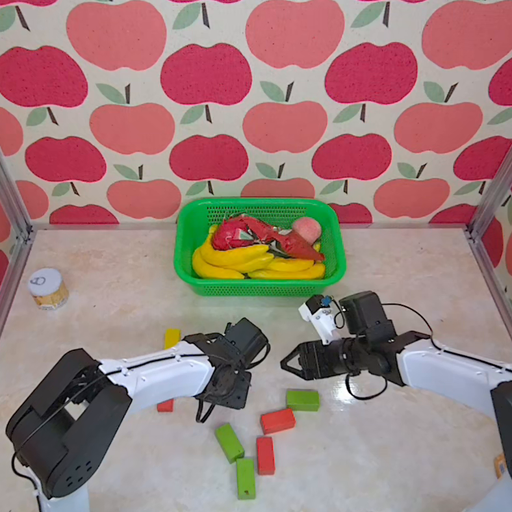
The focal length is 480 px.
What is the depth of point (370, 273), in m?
1.139
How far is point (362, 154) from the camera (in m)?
1.118
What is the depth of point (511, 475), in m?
0.510
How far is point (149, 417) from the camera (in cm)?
90.4
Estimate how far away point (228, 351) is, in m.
0.738
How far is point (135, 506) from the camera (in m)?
0.819
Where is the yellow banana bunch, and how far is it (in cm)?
(259, 262), 104.9 cm
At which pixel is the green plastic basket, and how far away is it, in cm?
(194, 216), 115.3 cm
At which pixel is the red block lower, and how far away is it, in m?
(265, 446), 0.863 m
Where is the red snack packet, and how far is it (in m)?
(233, 232), 1.104 m
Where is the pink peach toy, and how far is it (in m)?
(310, 228), 1.135 m
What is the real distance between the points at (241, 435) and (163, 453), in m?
0.147
